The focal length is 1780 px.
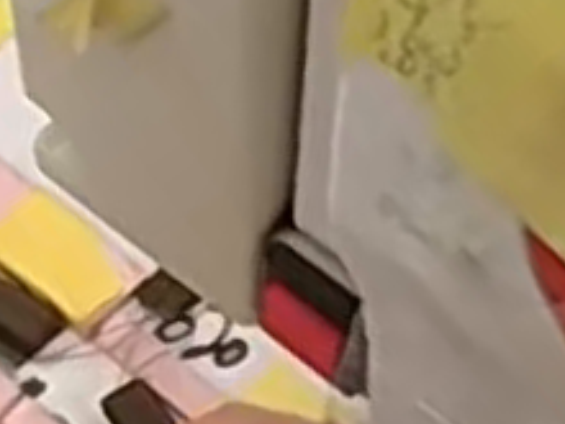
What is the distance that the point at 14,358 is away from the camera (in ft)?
1.252

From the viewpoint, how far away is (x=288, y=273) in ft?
0.738

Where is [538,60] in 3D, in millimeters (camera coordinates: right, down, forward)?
(20, -12, 146)

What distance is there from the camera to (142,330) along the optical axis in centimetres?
38.3

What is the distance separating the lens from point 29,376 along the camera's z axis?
378 millimetres

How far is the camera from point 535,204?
153mm

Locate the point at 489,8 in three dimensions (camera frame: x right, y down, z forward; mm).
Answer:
(17, -16, 145)

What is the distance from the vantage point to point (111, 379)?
37.7cm

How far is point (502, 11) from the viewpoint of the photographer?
0.476 ft

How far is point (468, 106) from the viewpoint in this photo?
152 millimetres

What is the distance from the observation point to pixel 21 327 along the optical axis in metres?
0.384
